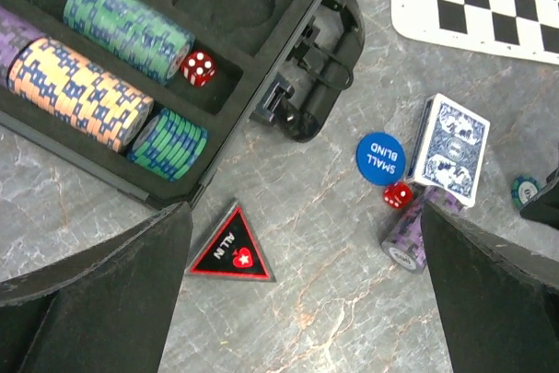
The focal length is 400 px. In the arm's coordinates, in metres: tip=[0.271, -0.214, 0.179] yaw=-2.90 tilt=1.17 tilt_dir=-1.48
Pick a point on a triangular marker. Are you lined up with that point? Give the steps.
Triangular marker: at (230, 258)
Going straight down, the gripper lands at: (236, 242)
Gap right in the picture ≈ -0.004 m
Gap up in the picture ≈ -0.011 m
Picture right, in the arm's axes = (cos(yaw), sin(yaw)) = (cos(-2.90), sin(-2.90)) = (-0.971, -0.239)
Picture up, in the arm's axes = (-sin(yaw), cos(yaw)) = (0.239, -0.971)
Move = gap right * picture right + gap up * picture up = -0.004 * (-0.971, -0.239) + (-0.011) * (0.239, -0.971) = (0.001, 0.012) m
Target = tip + move = (0.271, -0.214) + (0.001, 0.012) = (0.272, -0.202) m
Distance to move = sqrt(0.001^2 + 0.012^2) = 0.012 m
Lined up (within 0.02 m)? 0.012 < 0.02, so yes
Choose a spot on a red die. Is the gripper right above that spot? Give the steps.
Red die: at (197, 67)
Going straight down, the gripper lands at: (236, 242)
Gap right in the picture ≈ -0.039 m
Gap up in the picture ≈ 0.113 m
Picture right, in the arm's axes = (cos(yaw), sin(yaw)) = (cos(-2.90), sin(-2.90)) = (-0.971, -0.239)
Picture up, in the arm's axes = (-sin(yaw), cos(yaw)) = (0.239, -0.971)
Move = gap right * picture right + gap up * picture up = -0.039 * (-0.971, -0.239) + 0.113 * (0.239, -0.971) = (0.065, -0.100) m
Target = tip + move = (0.271, -0.214) + (0.065, -0.100) = (0.336, -0.314) m
Distance to move = sqrt(0.065^2 + (-0.100)^2) = 0.119 m
Lined up (within 0.02 m)? 0.119 >= 0.02, so no
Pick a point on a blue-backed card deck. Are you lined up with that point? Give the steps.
Blue-backed card deck: at (447, 159)
Going straight down, the gripper lands at: (236, 242)
Gap right in the picture ≈ 0.185 m
Gap up in the picture ≈ 0.076 m
Picture right, in the arm's axes = (cos(yaw), sin(yaw)) = (cos(-2.90), sin(-2.90)) = (-0.971, -0.239)
Picture up, in the arm's axes = (-sin(yaw), cos(yaw)) = (0.239, -0.971)
Move = gap right * picture right + gap up * picture up = 0.185 * (-0.971, -0.239) + 0.076 * (0.239, -0.971) = (-0.161, -0.118) m
Target = tip + move = (0.271, -0.214) + (-0.161, -0.118) = (0.110, -0.332) m
Distance to move = sqrt((-0.161)^2 + (-0.118)^2) = 0.200 m
Lined up (within 0.02 m)? 0.200 >= 0.02, so no
